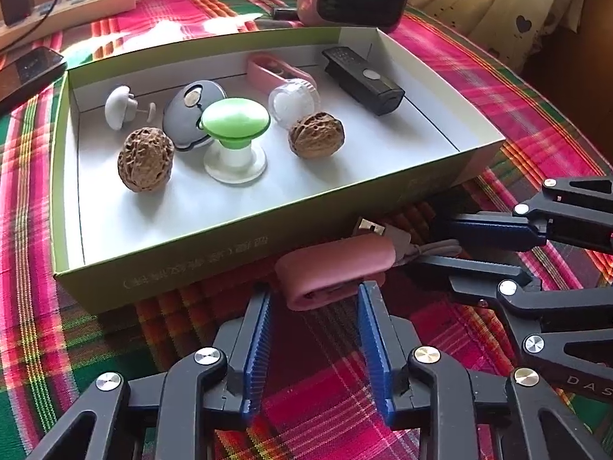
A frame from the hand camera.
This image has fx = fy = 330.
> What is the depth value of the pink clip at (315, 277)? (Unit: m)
Roughly 0.123 meters.
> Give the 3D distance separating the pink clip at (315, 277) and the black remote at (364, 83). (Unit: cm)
Around 14.5 centimeters.
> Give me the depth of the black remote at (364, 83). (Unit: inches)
I'd say 8.4 inches.
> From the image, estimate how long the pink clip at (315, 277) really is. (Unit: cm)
4.8 centimeters or so.
